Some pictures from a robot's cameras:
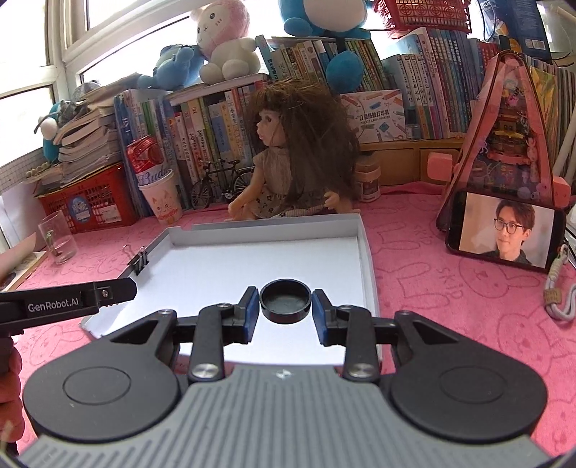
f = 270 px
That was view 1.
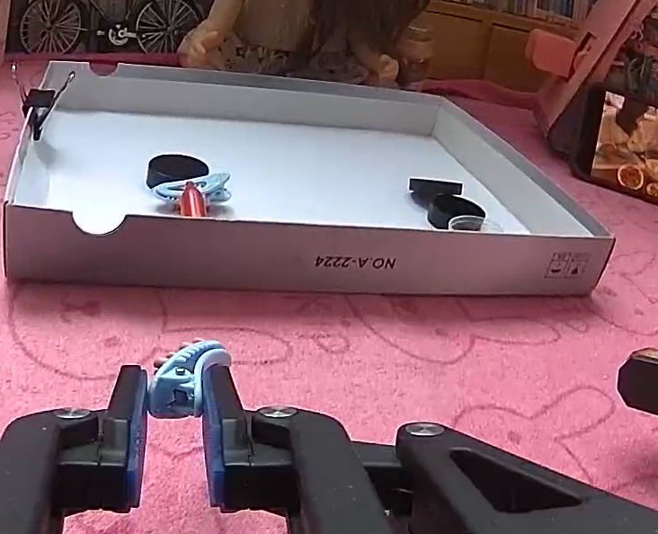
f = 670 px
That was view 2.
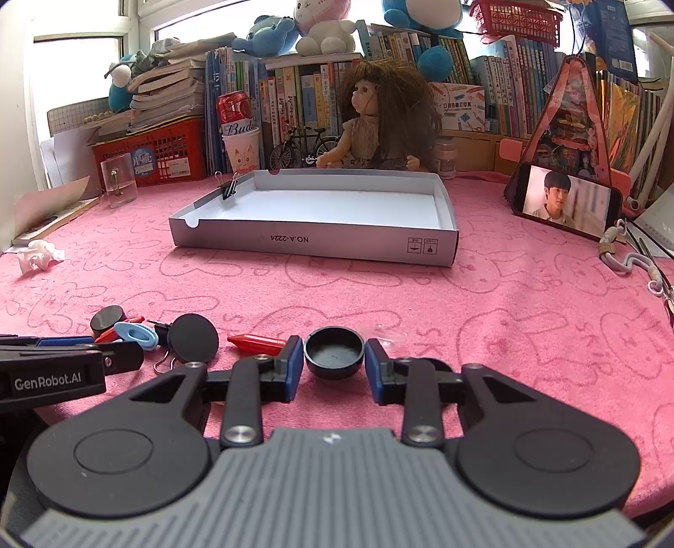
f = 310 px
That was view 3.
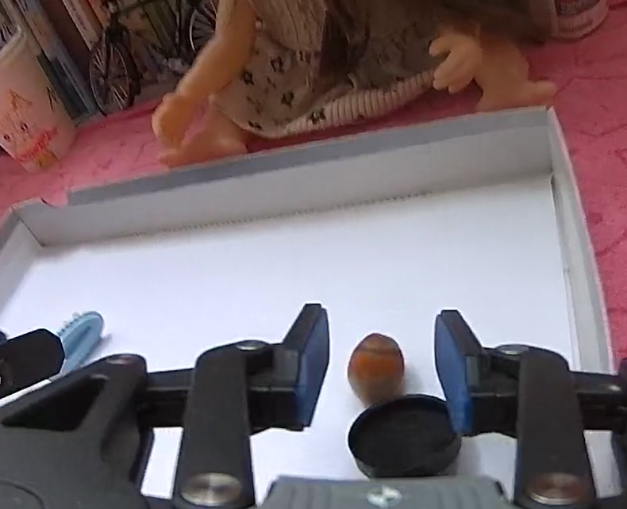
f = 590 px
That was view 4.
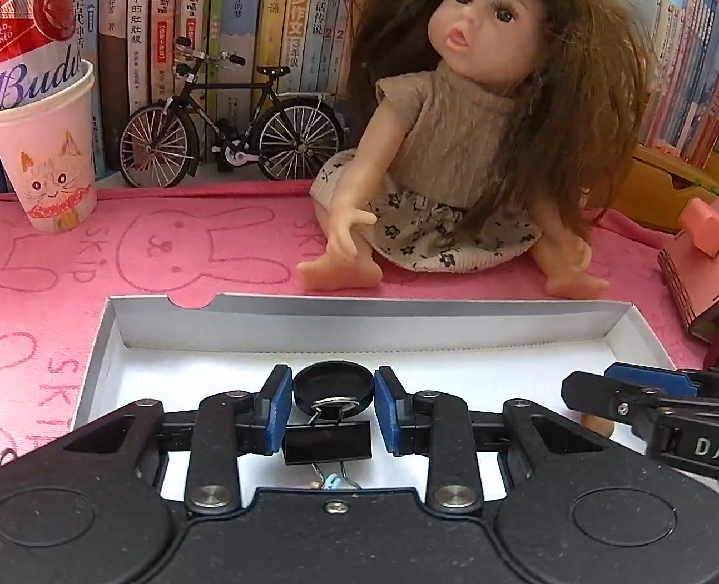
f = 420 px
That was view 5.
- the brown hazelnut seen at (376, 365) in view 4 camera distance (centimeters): 18.6
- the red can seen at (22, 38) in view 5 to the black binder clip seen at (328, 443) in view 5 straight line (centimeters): 24.0
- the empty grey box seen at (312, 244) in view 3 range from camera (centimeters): 28.7
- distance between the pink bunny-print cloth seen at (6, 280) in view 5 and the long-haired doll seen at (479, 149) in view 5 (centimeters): 29.7
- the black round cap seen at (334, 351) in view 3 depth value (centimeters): 15.8
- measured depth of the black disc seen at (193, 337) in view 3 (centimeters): 17.8
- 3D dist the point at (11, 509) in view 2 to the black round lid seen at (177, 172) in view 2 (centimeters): 29.1
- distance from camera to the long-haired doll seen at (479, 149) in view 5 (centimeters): 23.2
